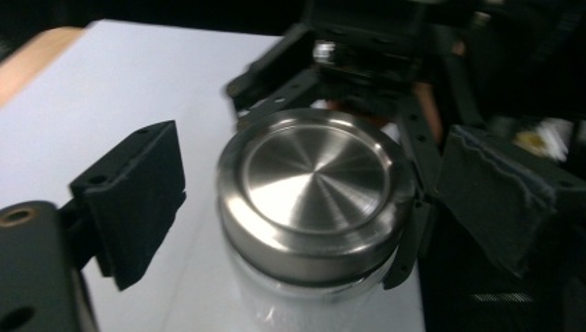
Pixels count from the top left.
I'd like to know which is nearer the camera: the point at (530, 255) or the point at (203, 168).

point at (530, 255)

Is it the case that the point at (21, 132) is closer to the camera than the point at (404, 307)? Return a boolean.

False

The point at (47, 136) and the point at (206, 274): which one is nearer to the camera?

point at (206, 274)

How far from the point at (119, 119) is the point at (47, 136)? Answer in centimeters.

8

